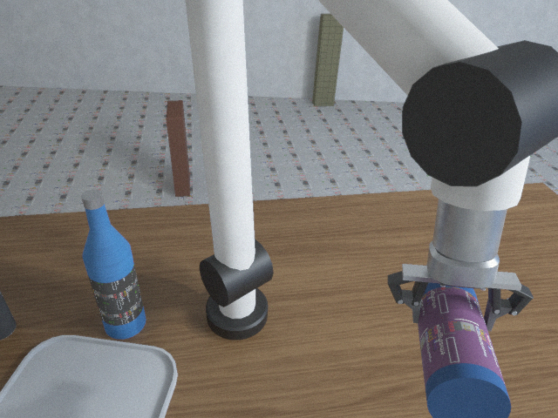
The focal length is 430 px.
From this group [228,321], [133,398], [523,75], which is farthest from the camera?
[228,321]

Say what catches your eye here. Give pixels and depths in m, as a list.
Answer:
- bottle (112, 272): 0.696 m

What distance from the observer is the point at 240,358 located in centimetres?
77.4

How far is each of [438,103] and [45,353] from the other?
772 mm

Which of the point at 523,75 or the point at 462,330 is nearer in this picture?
the point at 523,75

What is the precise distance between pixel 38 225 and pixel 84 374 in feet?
1.56

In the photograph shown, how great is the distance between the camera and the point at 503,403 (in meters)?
0.34

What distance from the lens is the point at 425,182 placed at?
2.43 metres

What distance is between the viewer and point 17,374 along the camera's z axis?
719 millimetres

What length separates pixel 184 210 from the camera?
112.2 cm

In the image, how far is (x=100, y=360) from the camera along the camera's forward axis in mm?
755

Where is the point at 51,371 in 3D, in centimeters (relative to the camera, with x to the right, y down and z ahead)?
(-39.0, 27.9, 73.4)

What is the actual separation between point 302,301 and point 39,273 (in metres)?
0.57

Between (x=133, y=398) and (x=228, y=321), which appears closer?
(x=133, y=398)

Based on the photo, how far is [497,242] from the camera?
1.198 feet

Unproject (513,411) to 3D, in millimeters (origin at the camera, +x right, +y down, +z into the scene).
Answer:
(393, 339, 715)

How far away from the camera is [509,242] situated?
1.07 metres

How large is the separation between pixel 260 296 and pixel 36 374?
1.345 ft
